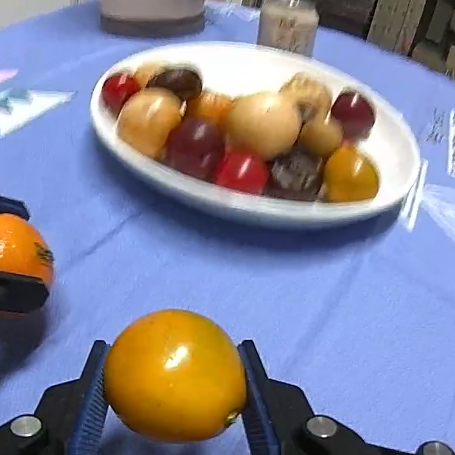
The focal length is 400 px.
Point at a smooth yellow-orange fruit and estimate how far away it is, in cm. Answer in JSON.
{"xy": [172, 372], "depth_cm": 9.4}
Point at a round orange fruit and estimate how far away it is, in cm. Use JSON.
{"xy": [1, 241], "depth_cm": 15.2}
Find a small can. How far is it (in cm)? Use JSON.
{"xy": [290, 18], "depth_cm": 34.3}
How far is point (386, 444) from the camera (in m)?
0.148
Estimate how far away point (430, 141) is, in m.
0.333
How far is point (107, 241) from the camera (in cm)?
22.9
